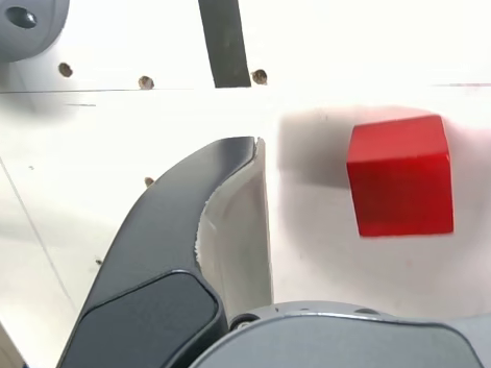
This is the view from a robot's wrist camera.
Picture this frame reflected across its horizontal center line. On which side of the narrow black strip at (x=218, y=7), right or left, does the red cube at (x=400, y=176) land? right
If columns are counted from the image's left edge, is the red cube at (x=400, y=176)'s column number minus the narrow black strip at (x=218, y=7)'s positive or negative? positive
